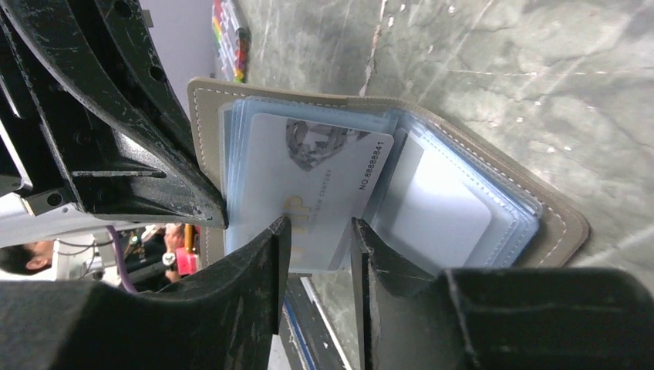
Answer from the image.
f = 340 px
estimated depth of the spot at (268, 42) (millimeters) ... 309
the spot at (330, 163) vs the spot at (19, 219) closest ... spot at (330, 163)
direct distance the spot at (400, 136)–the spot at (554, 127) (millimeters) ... 54
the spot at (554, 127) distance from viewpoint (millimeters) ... 91
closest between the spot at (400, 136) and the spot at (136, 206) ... spot at (400, 136)
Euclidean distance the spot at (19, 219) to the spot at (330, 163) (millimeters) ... 387
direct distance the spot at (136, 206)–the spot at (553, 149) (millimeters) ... 177
